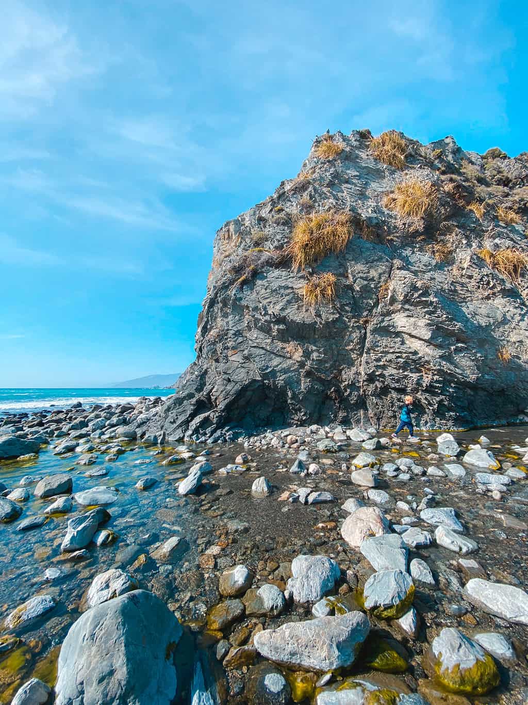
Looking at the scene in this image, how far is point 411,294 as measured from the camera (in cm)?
996

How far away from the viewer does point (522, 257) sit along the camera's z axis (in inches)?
423

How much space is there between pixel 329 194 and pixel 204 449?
488 inches

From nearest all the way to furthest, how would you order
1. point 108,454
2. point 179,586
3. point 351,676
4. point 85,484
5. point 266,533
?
point 351,676 → point 179,586 → point 266,533 → point 85,484 → point 108,454

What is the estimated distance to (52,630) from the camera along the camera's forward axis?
2.77 meters

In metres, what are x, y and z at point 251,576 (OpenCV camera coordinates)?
(-0.16, 2.79, 3.39)

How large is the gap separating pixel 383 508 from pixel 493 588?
2.13m

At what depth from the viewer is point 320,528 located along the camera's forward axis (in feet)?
14.4

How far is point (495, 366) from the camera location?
1012 cm

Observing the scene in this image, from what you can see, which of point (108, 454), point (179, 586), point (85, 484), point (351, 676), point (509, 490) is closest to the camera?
point (351, 676)

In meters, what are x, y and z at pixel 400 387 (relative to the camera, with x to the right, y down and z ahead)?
(5.30, 1.35, 10.60)

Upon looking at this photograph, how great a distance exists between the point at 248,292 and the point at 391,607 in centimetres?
1076

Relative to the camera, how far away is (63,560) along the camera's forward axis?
12.8ft

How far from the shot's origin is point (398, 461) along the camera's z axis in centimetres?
704

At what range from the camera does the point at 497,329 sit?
10.2 meters

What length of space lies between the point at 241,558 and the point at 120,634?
6.26ft

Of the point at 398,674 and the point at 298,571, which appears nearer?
the point at 398,674

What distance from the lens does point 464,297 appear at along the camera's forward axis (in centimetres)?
1053

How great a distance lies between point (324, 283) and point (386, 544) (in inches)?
359

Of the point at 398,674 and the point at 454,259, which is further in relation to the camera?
the point at 454,259

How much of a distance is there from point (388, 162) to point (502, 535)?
52.7ft

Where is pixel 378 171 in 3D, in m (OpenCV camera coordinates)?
(5.73, -9.10, 13.70)
